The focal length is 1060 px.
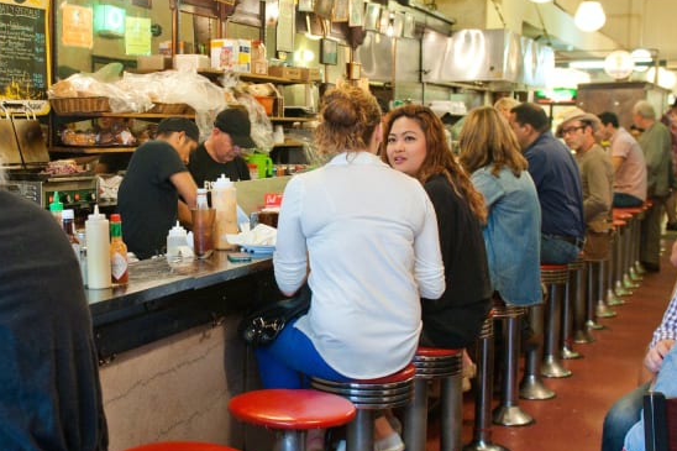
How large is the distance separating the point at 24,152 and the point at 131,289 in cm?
273

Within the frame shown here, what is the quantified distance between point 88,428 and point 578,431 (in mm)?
4245

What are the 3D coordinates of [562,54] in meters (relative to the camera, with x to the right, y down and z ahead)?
(3.93, -3.02, 19.16)

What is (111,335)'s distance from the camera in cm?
311

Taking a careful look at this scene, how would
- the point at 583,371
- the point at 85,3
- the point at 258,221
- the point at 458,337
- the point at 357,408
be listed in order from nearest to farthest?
1. the point at 357,408
2. the point at 458,337
3. the point at 258,221
4. the point at 85,3
5. the point at 583,371

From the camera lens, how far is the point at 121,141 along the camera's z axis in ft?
19.9

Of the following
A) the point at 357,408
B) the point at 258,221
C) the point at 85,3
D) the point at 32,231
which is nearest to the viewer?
the point at 32,231

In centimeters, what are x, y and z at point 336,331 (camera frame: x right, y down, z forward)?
(-1, 35, 354)

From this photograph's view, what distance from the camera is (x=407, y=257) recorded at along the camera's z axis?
366cm

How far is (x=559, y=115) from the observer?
19746 millimetres

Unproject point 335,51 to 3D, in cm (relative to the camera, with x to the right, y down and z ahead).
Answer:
(-3, -156, 950)

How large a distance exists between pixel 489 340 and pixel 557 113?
50.0 feet

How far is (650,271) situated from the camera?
12.4m

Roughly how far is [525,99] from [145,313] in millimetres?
12685

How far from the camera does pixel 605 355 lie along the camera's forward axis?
7.79 metres

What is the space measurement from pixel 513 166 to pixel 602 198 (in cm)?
326

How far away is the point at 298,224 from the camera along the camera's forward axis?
11.8ft

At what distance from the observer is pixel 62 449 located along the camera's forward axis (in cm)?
192

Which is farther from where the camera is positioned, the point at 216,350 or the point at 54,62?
the point at 54,62

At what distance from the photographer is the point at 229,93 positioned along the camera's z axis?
7.11m

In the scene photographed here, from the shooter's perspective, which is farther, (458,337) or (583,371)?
(583,371)

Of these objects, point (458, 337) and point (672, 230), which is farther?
point (672, 230)

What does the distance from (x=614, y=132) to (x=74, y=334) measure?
9890 millimetres
